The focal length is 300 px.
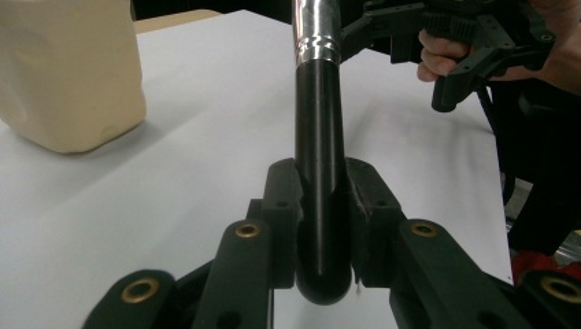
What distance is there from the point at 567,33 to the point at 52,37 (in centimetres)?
39.9

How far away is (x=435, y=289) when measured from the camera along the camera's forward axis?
0.05 metres

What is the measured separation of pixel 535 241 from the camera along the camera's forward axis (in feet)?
1.55

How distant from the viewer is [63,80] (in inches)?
7.20

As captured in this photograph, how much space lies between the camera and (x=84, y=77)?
19.3 centimetres

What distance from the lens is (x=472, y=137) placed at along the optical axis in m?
0.35

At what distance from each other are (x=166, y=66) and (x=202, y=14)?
317mm

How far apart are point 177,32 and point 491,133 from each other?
1.529 ft

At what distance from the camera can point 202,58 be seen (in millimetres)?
399

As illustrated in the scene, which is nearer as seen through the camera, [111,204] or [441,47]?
[111,204]

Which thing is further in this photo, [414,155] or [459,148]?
[459,148]

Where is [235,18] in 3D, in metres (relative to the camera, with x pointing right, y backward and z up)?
(-0.107, -0.563, 0.278)

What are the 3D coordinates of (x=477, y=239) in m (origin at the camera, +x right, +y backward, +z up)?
(0.142, -0.225, -0.057)

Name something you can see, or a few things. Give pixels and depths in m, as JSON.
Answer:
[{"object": "silver ferrule", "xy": [315, 28], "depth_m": 0.092}]

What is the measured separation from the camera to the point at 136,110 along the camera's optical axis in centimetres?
24.6

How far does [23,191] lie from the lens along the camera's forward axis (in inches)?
7.53

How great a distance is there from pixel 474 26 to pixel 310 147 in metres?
0.20

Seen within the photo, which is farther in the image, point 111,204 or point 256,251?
point 111,204
